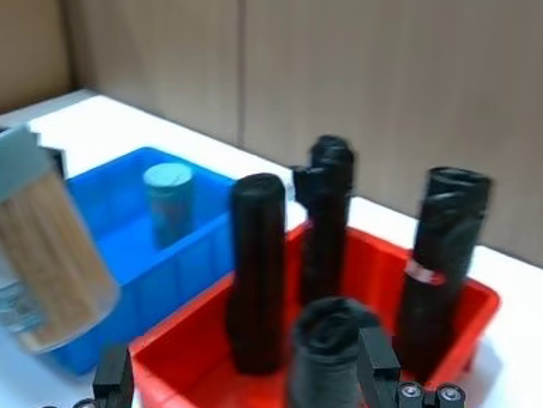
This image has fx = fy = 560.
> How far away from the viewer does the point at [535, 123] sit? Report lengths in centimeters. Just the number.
53
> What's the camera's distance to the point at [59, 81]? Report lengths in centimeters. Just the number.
93
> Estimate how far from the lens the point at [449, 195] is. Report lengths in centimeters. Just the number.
39
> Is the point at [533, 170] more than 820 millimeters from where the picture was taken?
No
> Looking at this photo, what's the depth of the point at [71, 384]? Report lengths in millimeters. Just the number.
430
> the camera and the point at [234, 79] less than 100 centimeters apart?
Yes
